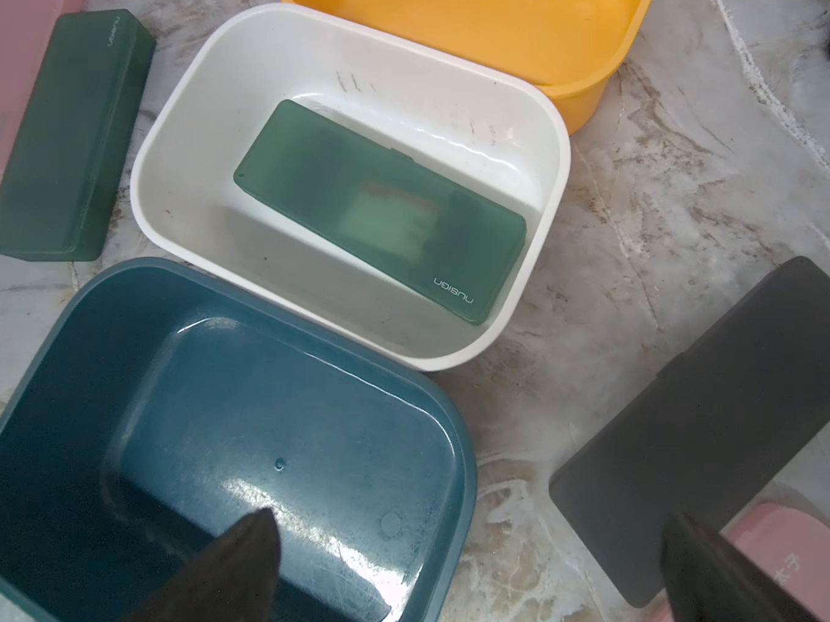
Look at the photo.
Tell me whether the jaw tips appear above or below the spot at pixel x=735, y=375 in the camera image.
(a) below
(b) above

a

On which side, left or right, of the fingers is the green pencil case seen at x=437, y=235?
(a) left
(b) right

a

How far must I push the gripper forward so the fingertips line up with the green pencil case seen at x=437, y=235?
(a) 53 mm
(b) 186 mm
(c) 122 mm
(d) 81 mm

b

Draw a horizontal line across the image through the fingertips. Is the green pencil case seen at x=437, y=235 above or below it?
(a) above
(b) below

a

